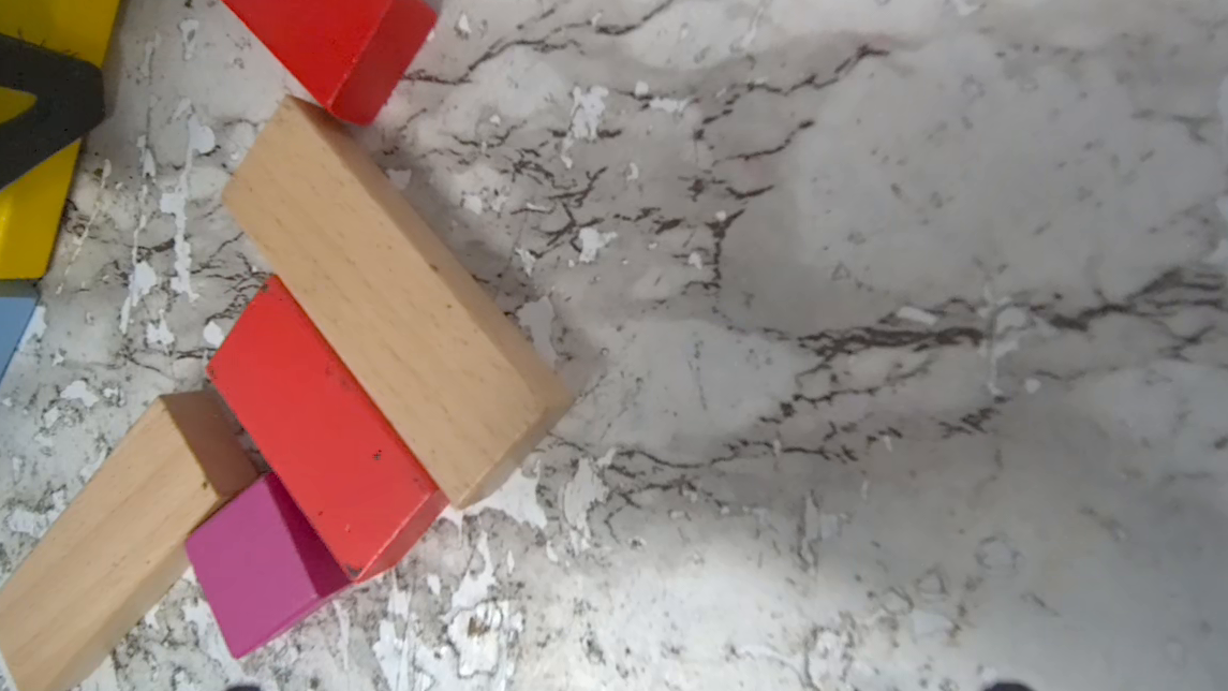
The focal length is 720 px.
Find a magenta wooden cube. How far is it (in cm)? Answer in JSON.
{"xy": [267, 571], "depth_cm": 16.3}
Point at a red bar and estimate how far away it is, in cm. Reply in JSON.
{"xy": [331, 12], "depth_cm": 15.6}
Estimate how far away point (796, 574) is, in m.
0.138
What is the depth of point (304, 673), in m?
0.178
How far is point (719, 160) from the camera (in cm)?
14.2
